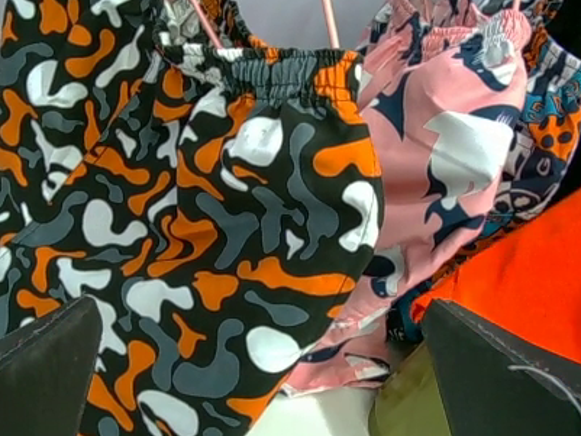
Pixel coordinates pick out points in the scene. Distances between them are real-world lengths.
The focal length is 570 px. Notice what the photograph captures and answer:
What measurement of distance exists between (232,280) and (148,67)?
167 mm

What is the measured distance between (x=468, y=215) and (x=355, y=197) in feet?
0.482

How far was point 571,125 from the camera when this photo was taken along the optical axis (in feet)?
1.565

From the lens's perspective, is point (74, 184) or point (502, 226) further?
point (502, 226)

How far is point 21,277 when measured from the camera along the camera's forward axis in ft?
1.426

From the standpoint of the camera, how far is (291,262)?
0.285 m

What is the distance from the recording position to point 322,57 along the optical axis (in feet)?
0.907

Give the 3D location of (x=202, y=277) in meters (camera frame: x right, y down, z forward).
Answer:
(-0.052, 0.035, 0.327)

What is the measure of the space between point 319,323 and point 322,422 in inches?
11.75

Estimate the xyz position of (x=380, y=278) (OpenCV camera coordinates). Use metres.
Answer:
(0.066, 0.045, 0.417)

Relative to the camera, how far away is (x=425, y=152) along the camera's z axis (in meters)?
0.400

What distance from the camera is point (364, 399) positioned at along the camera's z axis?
0.593 meters

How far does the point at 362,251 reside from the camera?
0.269 meters

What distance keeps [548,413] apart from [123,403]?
13.32 inches

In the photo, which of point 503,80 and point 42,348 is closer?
point 42,348

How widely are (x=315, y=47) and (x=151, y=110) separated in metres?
0.516

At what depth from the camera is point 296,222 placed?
0.282m

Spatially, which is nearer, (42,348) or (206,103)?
(42,348)

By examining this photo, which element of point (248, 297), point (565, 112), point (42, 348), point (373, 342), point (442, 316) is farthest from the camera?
point (373, 342)

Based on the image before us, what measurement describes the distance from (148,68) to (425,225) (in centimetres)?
21.7

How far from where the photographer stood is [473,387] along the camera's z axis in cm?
11.7

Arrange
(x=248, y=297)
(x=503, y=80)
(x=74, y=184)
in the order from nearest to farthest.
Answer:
(x=248, y=297)
(x=503, y=80)
(x=74, y=184)

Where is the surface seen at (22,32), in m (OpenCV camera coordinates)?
(-0.213, -0.147, 0.444)
